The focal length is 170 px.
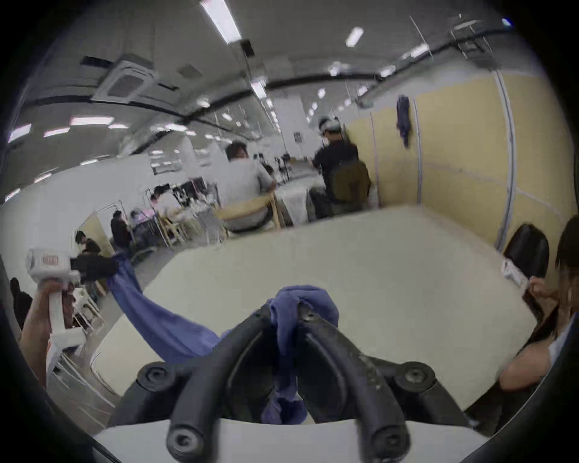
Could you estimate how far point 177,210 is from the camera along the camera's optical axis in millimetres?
2876

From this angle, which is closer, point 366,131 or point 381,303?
point 381,303

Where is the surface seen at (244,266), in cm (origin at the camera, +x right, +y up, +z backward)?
(-24.3, -18.3, -88.6)

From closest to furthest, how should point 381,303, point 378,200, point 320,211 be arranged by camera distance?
point 381,303 < point 320,211 < point 378,200

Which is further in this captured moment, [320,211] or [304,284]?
[320,211]

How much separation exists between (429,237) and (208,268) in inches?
48.99

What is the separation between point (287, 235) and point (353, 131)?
269.2cm

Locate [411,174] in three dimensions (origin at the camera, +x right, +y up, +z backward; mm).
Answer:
(1305, 617, -1478)

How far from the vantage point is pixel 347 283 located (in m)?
0.612

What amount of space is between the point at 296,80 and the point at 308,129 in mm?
1956

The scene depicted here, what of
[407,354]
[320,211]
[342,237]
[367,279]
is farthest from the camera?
[320,211]

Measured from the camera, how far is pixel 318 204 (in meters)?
1.945

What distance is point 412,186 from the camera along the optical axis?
150.5 centimetres

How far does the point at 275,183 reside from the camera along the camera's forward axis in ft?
4.895

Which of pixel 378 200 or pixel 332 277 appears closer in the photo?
pixel 332 277

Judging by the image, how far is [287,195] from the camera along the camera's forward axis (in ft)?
7.135

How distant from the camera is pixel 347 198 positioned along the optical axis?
5.131 feet

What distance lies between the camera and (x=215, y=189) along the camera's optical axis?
1.422 m

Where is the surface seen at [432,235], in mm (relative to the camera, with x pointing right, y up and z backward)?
(756, -20, -700)

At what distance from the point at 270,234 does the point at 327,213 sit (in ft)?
2.853

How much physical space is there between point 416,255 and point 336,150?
1.235 meters

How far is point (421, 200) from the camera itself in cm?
140.9

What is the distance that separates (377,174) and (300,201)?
1298mm
